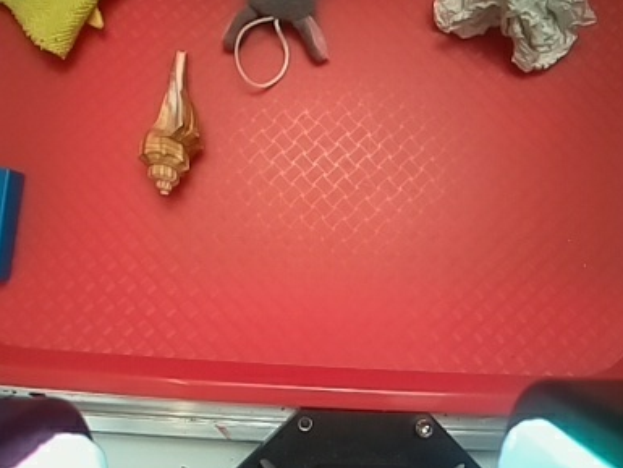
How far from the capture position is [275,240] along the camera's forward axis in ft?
0.922

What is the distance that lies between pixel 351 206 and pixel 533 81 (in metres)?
0.121

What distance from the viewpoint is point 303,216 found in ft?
0.927

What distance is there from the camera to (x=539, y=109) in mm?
291

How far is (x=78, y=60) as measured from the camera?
28.9 centimetres

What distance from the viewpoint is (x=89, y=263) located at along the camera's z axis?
0.279 meters

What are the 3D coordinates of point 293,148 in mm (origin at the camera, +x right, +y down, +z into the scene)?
(-9, -46, 286)

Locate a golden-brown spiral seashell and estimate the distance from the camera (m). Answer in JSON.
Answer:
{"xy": [172, 130], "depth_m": 0.265}

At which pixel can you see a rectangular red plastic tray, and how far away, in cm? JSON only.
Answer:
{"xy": [439, 311], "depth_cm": 27.8}

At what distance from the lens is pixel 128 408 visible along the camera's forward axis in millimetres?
273

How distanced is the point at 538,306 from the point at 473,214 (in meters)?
0.058

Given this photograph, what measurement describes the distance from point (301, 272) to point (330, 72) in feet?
0.361

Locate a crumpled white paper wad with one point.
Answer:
[512, 13]

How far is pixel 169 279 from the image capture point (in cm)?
27.9

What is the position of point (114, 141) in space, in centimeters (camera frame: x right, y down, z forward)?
(-10.7, -5.0, 28.5)

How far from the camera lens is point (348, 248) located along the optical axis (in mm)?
281

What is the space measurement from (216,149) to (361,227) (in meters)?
0.088
